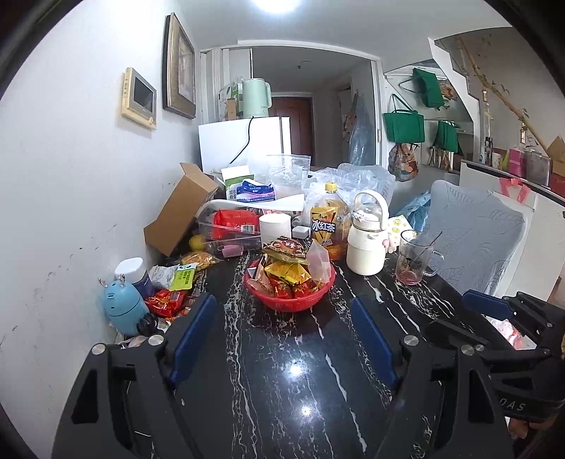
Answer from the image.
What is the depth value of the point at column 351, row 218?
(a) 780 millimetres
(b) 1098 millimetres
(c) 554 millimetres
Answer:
c
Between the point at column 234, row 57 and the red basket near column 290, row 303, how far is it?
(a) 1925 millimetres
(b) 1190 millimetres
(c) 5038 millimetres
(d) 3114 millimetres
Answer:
a
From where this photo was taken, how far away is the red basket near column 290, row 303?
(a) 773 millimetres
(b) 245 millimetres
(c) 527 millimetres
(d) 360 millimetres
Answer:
d
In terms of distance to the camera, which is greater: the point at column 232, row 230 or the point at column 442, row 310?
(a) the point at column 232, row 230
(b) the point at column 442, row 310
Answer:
a
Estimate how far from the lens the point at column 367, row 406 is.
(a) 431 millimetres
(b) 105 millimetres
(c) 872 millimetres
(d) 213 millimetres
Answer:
d
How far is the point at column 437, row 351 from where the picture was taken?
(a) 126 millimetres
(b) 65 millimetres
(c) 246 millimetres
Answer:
b
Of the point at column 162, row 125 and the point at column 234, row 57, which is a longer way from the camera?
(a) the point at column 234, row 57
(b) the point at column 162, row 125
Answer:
a
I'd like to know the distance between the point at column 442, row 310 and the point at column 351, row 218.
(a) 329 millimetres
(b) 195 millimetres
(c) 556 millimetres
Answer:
a
